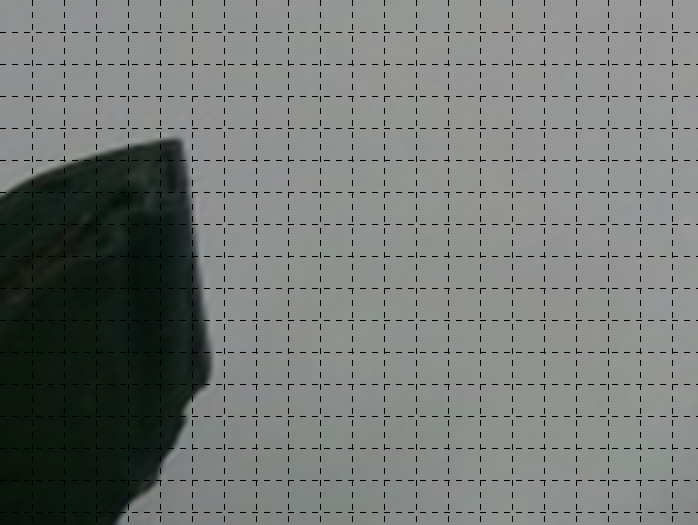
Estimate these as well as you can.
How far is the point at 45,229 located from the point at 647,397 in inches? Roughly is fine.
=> 6 inches
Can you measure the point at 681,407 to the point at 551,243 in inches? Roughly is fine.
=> 2 inches
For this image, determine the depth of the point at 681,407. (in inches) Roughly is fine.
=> 8 inches
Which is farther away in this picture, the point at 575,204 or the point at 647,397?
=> the point at 575,204
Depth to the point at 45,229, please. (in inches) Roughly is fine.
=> 3 inches
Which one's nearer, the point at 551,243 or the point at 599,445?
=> the point at 599,445
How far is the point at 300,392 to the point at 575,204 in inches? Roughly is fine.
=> 3 inches
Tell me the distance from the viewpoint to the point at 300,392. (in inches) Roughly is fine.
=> 8 inches
